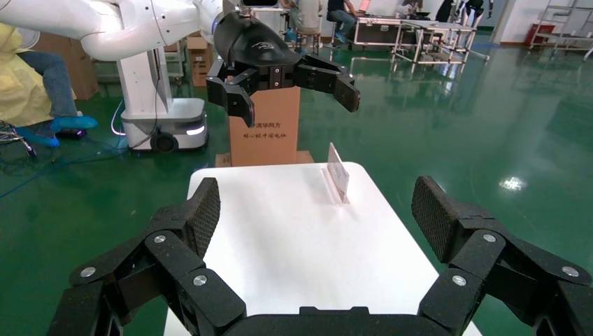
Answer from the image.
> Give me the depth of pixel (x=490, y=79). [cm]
Around 402.4 centimetres.
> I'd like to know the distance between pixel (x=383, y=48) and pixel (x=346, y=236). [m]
Looks like 5.419 metres.
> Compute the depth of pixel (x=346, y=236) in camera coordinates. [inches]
29.0 inches from the camera.
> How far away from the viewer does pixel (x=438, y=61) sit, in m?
Maybe 4.640 metres.
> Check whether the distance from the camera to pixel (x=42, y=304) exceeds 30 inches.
Yes.
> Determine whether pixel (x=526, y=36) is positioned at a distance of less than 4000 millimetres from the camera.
No.
